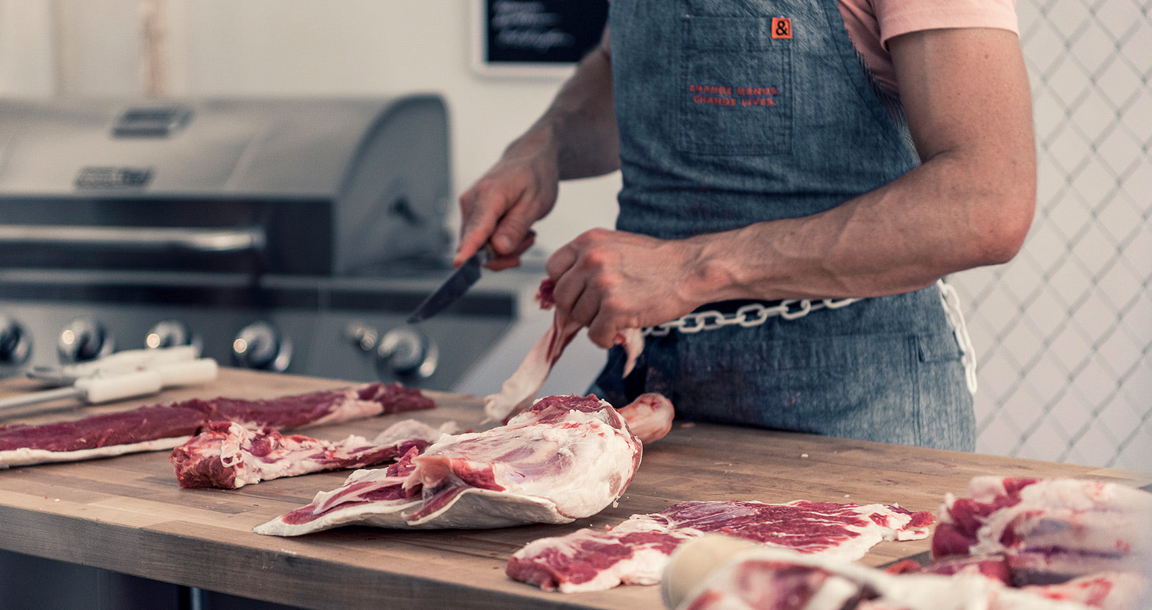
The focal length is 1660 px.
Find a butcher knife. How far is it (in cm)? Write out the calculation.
Position in the image: (452, 286)
Opposite edges: (409, 323), (491, 251)
Size in pixels = sqrt((491 - 409)^2 + (323 - 251)^2) = 109 px
Actual size ≈ 11.7 cm
Distance from the camera = focal length * actual size / size in pixels = 1660 * 11.7 / 109 = 178.2 cm
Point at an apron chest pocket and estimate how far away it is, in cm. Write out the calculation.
Position in the image: (734, 88)
Opposite edges: (727, 17), (741, 154)
Size in pixels = sqrt((741 - 727)^2 + (154 - 17)^2) = 138 px
Actual size ≈ 13.7 cm
Distance from the camera = focal length * actual size / size in pixels = 1660 * 13.7 / 138 = 164.8 cm
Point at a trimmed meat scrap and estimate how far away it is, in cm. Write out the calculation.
Position in the image: (287, 452)
Opposite edges: (172, 463), (455, 429)
Size in pixels = sqrt((455 - 172)^2 + (463 - 429)^2) = 285 px
Actual size ≈ 25.9 cm
Distance from the camera = focal length * actual size / size in pixels = 1660 * 25.9 / 285 = 150.9 cm
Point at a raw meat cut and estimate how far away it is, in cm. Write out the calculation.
Position in the image: (699, 518)
Opposite edges: (509, 563), (931, 514)
Size in pixels = sqrt((931 - 509)^2 + (563 - 514)^2) = 425 px
Actual size ≈ 32.8 cm
Distance from the camera = focal length * actual size / size in pixels = 1660 * 32.8 / 425 = 128.1 cm
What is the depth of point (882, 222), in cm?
147.6
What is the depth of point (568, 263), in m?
1.604
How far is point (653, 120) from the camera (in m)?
1.718
